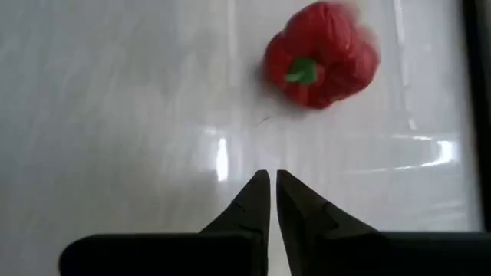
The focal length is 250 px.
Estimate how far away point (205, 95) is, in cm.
18.1
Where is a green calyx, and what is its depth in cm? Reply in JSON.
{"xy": [301, 75], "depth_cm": 17.2}
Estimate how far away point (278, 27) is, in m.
0.206
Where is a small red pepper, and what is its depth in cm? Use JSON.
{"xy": [321, 57], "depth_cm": 16.1}
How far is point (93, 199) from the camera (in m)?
0.152
